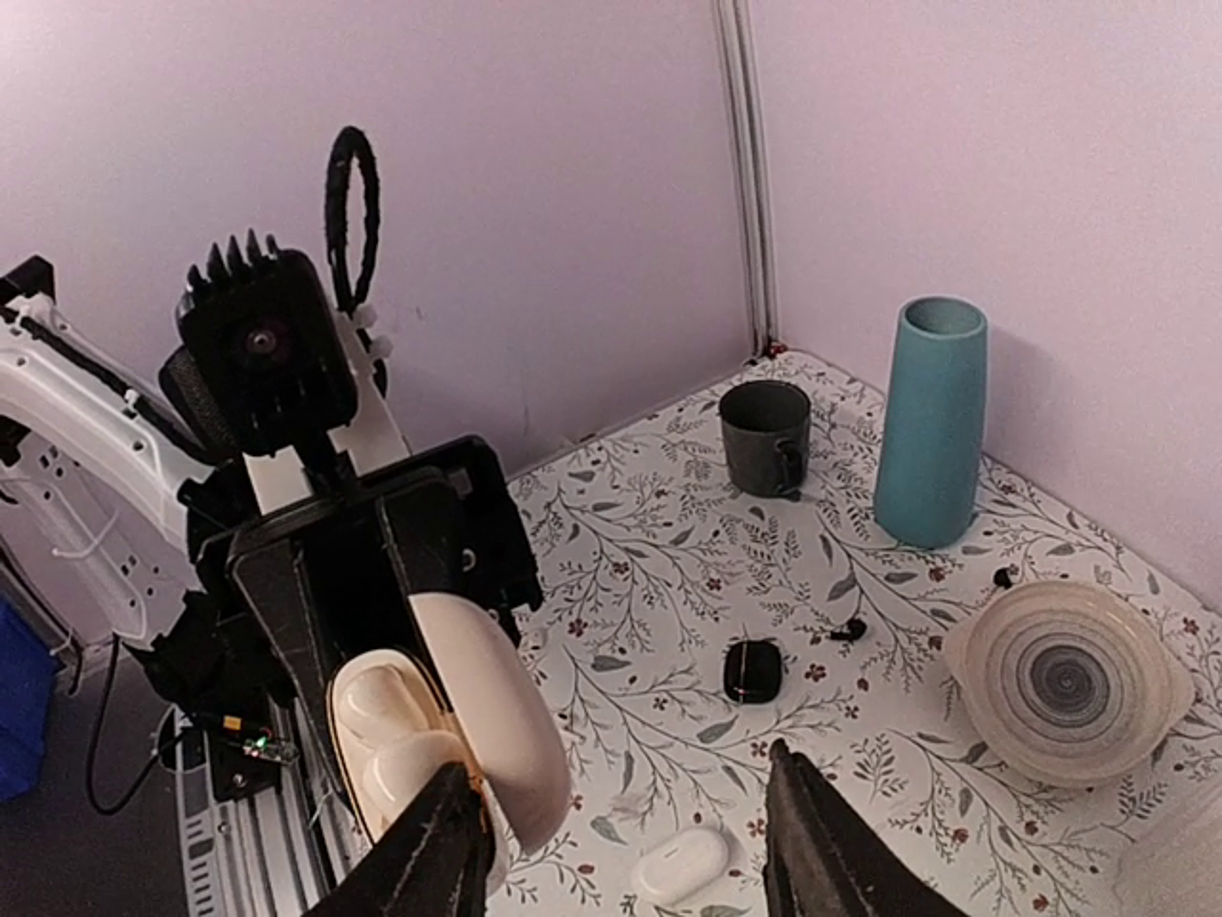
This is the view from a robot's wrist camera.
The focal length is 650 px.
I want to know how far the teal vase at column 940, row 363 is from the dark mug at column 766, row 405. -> 22.6 cm.
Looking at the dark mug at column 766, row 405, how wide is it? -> 8.3 cm.
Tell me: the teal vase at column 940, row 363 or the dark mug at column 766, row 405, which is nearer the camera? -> The teal vase.
